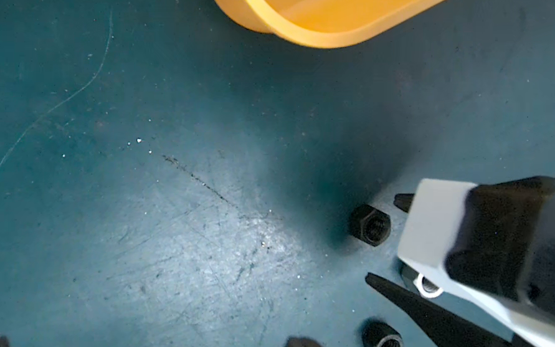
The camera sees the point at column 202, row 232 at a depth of 24.9 cm.
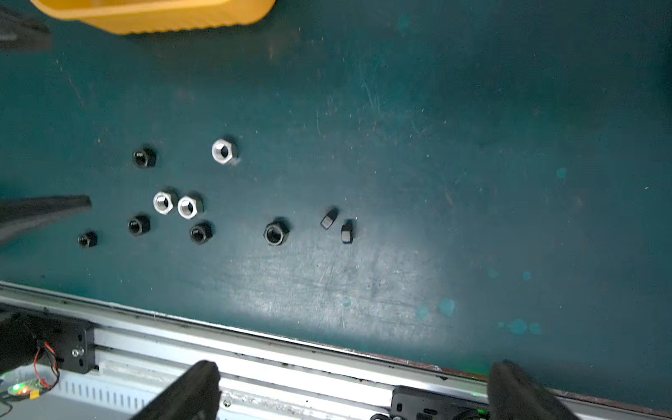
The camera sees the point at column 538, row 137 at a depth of 26.8 cm.
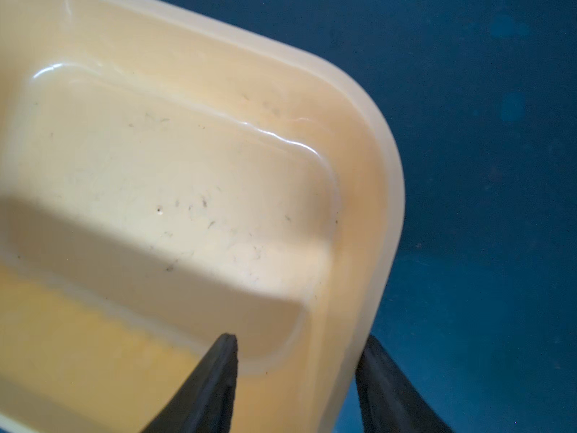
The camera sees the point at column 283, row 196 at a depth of 14.6 cm.
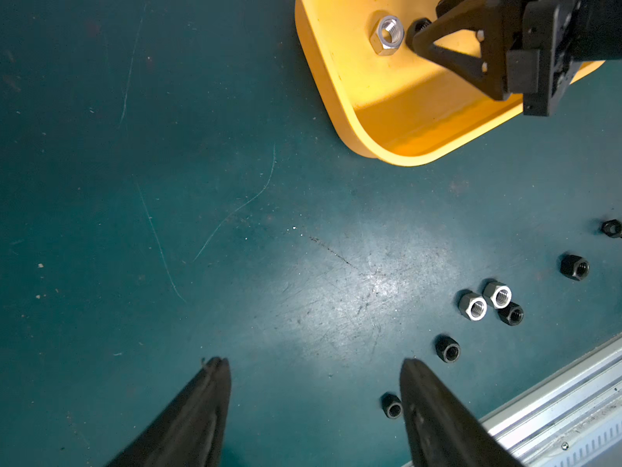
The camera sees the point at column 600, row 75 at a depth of 27.1 cm.
